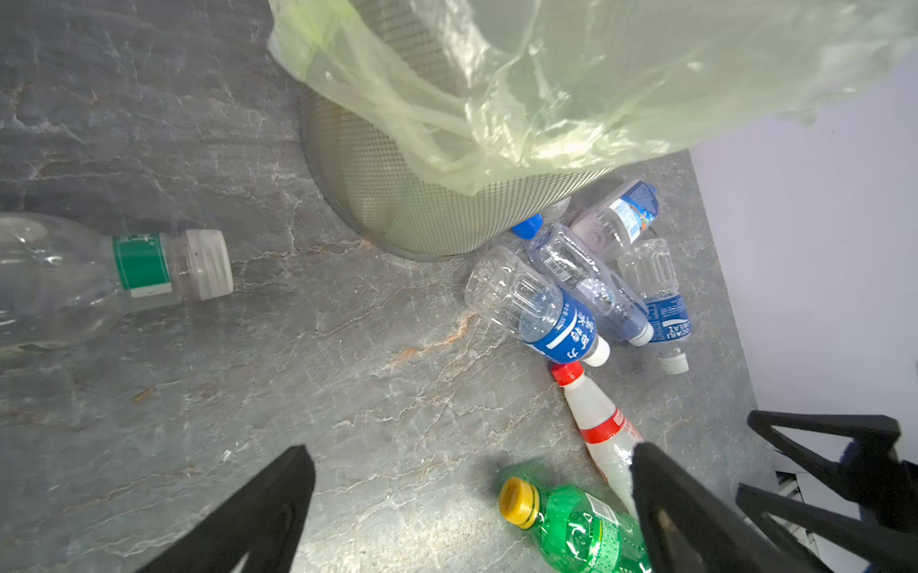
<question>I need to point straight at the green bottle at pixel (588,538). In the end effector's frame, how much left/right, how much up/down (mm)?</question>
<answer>right 100 mm, down 198 mm</answer>
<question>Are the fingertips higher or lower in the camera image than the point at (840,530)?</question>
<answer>higher</answer>
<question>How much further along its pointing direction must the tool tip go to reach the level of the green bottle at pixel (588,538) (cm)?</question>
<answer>~8.2 cm</answer>
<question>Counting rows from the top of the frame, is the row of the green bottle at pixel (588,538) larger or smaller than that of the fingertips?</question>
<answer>larger</answer>
